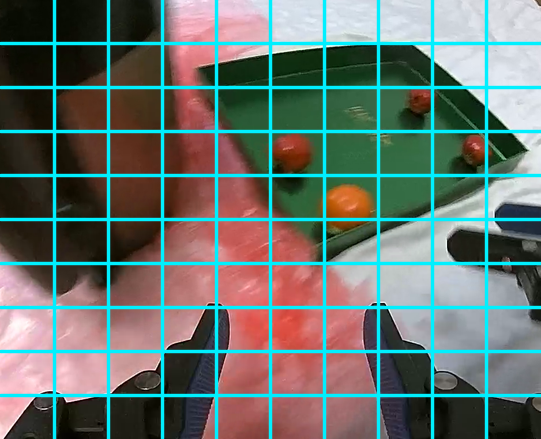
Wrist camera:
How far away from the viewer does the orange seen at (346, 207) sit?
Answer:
0.235m
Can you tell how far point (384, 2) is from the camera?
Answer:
0.566m
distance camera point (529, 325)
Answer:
0.202m
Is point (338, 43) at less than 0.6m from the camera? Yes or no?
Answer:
yes
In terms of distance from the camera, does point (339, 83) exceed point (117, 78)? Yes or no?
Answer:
yes
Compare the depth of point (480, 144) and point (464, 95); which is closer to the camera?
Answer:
point (480, 144)
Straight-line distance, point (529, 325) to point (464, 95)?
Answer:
0.289m
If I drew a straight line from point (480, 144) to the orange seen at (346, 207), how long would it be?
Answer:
0.189m
